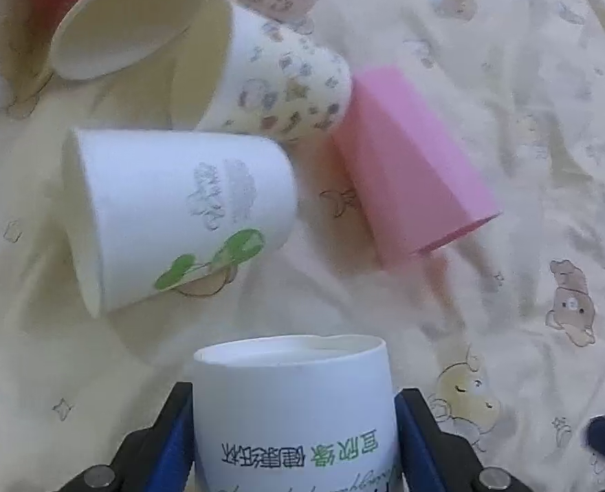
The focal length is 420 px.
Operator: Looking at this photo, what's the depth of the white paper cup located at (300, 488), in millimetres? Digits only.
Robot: 80
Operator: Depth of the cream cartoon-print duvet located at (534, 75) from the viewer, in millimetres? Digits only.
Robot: 336
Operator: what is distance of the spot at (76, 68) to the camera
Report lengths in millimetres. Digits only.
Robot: 177
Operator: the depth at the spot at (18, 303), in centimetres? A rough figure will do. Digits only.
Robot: 15
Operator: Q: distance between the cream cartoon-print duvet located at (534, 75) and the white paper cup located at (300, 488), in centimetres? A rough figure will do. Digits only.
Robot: 40
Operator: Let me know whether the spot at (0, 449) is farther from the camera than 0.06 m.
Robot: yes
